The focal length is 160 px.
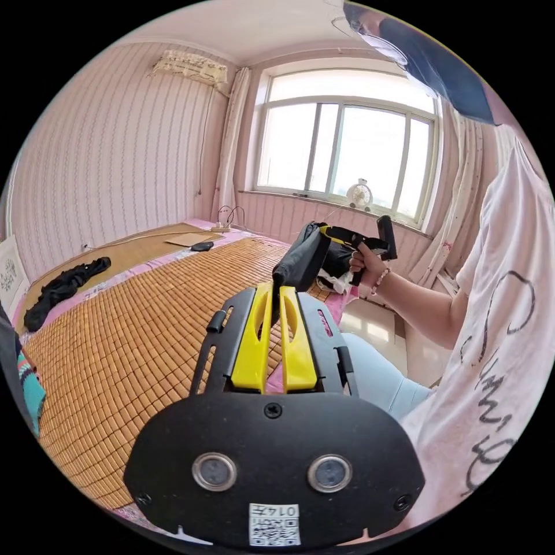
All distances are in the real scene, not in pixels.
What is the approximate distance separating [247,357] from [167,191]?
7.622 ft

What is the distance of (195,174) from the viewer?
1.748 metres

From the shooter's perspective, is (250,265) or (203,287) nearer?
(203,287)

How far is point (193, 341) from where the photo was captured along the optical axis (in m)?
0.479

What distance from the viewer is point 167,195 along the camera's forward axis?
5.144 feet

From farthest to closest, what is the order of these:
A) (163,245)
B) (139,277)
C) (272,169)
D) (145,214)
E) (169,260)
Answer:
(272,169)
(145,214)
(163,245)
(169,260)
(139,277)

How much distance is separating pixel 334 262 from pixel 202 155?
2.271 metres

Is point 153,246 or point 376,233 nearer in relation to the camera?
point 153,246

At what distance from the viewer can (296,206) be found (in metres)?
1.804

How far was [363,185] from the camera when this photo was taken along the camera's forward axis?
52.85 inches

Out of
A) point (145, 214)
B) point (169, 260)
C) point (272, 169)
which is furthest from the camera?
point (272, 169)

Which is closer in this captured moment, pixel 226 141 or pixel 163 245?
pixel 163 245

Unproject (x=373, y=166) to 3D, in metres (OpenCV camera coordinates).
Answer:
(1.033, -1.275, 1.324)

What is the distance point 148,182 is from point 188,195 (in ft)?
1.949

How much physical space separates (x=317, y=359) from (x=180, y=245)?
55.50 inches

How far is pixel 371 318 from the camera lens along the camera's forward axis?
155.2 centimetres

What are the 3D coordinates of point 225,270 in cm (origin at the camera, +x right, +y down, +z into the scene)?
(-30.5, -7.1, 90.8)

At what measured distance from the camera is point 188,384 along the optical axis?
351 mm

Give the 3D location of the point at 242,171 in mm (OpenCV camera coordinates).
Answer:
(-507, -1566, 1940)

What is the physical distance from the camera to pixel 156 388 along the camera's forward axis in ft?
1.019

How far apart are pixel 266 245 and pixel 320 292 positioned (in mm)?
701

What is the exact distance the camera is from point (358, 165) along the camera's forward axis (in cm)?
141.2

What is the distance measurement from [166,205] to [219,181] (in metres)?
0.814
